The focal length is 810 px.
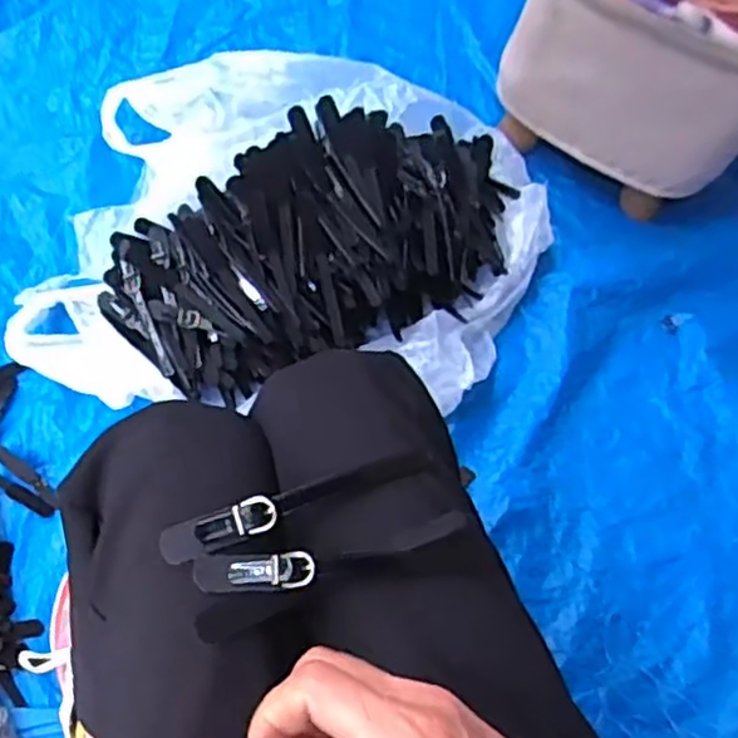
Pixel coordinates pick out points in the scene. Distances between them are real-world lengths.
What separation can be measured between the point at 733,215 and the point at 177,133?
2.103 ft

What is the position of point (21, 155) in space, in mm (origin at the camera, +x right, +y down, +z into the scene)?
(-405, -238, 956)

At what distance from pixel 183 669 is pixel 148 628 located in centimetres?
2.8

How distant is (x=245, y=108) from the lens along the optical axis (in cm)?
95.7

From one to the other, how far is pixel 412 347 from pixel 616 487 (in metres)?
0.269

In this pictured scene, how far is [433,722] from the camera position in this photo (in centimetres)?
23.5

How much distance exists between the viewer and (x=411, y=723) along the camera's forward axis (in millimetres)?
232

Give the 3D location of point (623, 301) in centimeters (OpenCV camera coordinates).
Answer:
(27.1, -6.1, 94.6)

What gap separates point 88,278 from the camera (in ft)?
2.929

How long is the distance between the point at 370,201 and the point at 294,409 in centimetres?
41.4

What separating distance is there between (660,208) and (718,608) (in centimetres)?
46.4

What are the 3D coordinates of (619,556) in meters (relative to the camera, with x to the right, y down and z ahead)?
(0.252, 0.198, 0.836)

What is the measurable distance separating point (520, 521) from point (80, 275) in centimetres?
54.4

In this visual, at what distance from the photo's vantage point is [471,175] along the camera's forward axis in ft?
2.961

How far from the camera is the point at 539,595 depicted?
811 millimetres

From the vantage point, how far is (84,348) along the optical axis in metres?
0.844

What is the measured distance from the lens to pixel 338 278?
0.815 metres

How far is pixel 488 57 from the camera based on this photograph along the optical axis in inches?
42.26
